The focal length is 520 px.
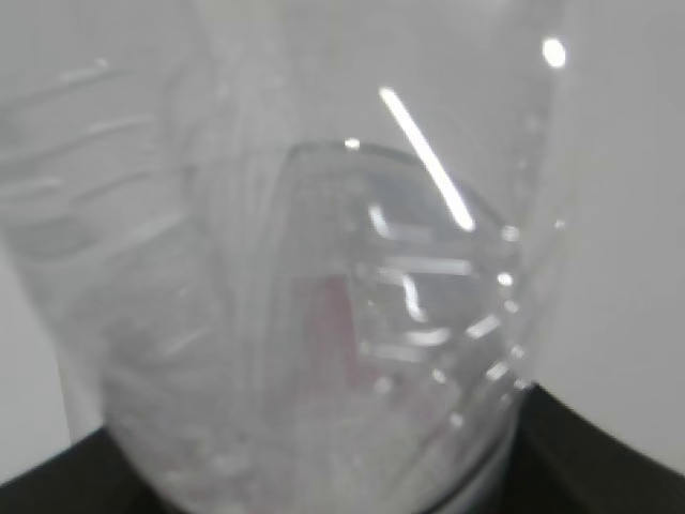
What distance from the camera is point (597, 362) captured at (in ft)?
0.962

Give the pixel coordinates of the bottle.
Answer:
(321, 299)

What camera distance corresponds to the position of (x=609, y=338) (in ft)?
0.968

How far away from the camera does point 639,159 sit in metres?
0.305

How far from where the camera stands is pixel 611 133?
1.023ft

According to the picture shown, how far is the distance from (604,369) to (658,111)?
0.151m

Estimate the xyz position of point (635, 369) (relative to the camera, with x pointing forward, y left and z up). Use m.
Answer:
(0.291, -0.160, -0.073)

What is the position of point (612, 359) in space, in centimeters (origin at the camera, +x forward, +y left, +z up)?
(29.3, -14.8, -6.7)

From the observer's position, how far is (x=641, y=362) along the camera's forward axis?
0.957 ft

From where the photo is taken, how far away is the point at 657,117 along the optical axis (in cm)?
30.5

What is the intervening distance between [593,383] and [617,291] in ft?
0.174

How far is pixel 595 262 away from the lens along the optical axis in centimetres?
30.0

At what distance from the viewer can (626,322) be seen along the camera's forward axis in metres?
0.296
